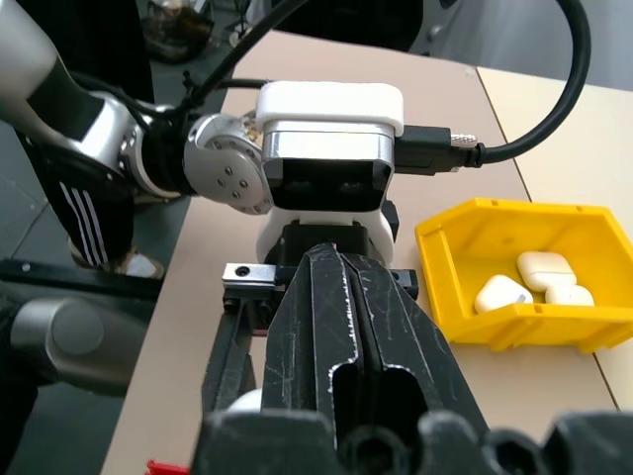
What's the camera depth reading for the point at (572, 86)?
Roughly 127 millimetres.
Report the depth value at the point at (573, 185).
The depth is 486 millimetres.
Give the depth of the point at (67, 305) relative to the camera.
Somewhere near 409 millimetres.
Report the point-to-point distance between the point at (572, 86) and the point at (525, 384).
About 271 millimetres.
